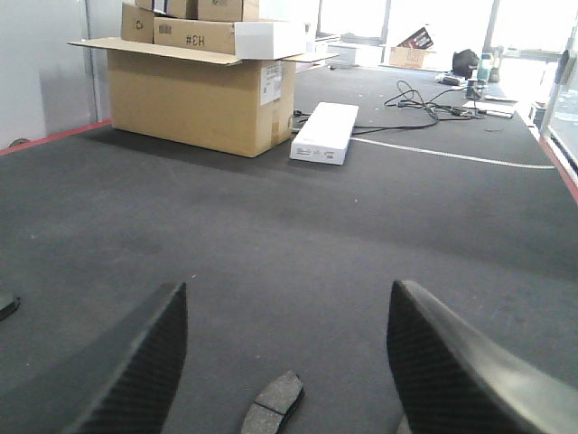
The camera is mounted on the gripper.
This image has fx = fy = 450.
Query: dist pixel (253, 314) to pixel (180, 179)? Give it in meters.
Result: Straight line: 0.492 m.
Query: Measure the straight-line distance from pixel (109, 27) to pixel (227, 42). Give it in meters.
Result: approx 0.502 m
Query: Say the depth of pixel (109, 27). Give it in meters.
Result: Somewhere near 1.375 m.
Query: What's the camera's distance to pixel (143, 174)? Give it in meters.
Result: Approximately 1.000 m.
Query: quick q: pixel (227, 42) farther from cam than pixel (253, 314)?
Result: yep
Query: Give the 3D distance separating pixel (143, 174) and pixel (148, 61). Give it in meters.
Result: About 0.352 m, straight-line.
Query: In this picture, how far from the camera is pixel (180, 179)? Give it in meters.
Result: Close to 0.987 m.
